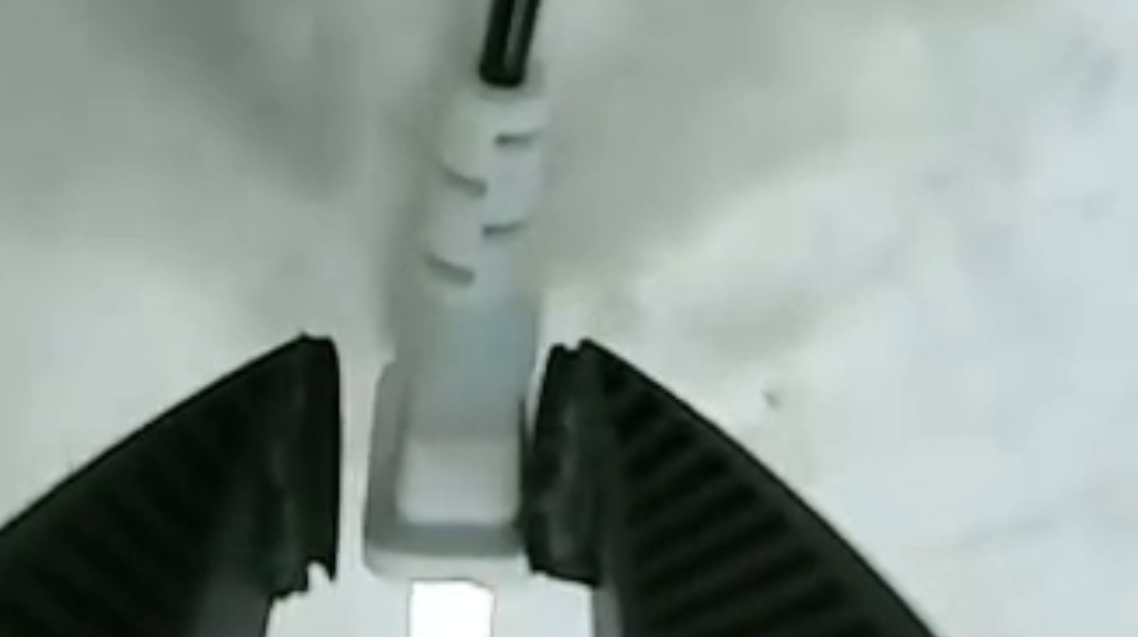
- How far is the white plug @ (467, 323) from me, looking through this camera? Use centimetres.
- approximately 12.5 cm
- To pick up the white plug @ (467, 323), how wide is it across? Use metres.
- approximately 0.011 m
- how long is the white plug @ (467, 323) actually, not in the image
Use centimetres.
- approximately 4.0 cm
